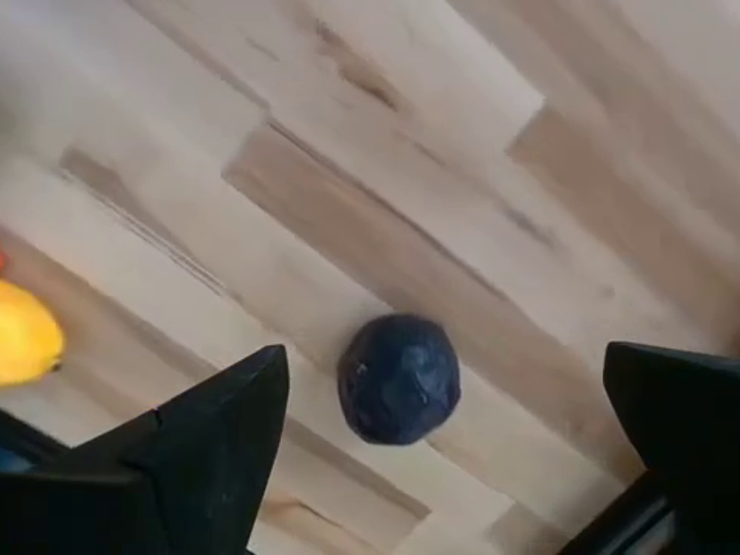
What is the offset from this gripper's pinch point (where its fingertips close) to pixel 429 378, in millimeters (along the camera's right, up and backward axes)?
(10, -28, -125)

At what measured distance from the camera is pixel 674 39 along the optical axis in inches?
9.18

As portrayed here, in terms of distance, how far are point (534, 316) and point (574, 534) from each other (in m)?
0.16

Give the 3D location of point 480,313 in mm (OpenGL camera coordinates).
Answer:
(62, -20, -274)

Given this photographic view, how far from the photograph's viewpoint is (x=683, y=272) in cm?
26.9

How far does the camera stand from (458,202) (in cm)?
25.7

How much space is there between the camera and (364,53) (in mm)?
236

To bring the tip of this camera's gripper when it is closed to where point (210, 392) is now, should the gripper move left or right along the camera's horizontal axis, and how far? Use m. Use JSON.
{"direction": "left", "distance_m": 0.043}

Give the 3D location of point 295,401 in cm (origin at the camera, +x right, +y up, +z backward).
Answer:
(-4.2, -7.1, -29.0)

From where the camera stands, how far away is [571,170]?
9.92 inches

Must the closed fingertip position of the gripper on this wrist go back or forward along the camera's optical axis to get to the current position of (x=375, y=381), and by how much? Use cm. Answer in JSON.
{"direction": "forward", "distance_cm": 12.7}

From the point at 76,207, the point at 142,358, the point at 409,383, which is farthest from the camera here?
the point at 142,358

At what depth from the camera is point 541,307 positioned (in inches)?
10.79

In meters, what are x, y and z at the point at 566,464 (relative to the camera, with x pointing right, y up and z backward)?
(0.124, -0.118, -0.305)

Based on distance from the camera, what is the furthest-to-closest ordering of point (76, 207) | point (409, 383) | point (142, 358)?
point (142, 358) > point (76, 207) > point (409, 383)

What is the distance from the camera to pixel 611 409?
294 millimetres

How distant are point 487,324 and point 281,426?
0.20 meters

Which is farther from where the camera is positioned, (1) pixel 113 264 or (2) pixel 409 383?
(1) pixel 113 264

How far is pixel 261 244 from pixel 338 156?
0.06 metres

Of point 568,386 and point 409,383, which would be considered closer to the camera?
point 409,383

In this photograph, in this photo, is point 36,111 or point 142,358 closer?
point 36,111

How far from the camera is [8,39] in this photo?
0.23 m

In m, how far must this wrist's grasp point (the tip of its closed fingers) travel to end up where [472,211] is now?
0.16

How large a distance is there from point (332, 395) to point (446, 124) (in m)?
0.16

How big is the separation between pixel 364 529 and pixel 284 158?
233 mm

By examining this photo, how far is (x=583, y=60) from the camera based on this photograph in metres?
0.24

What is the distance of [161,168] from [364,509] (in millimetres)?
230
